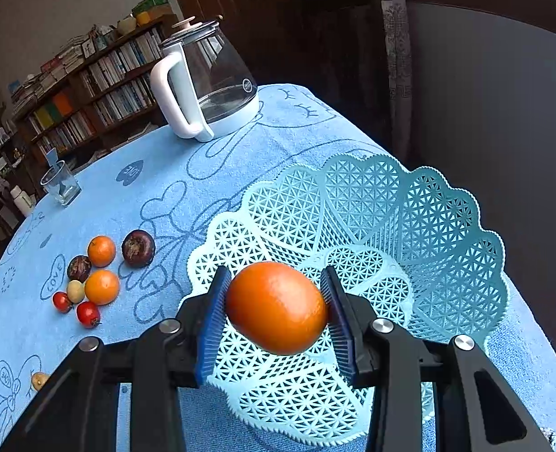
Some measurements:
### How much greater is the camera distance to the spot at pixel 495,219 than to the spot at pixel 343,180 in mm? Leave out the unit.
433

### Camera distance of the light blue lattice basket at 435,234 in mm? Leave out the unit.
191

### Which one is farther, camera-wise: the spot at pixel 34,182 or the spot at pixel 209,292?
spot at pixel 34,182

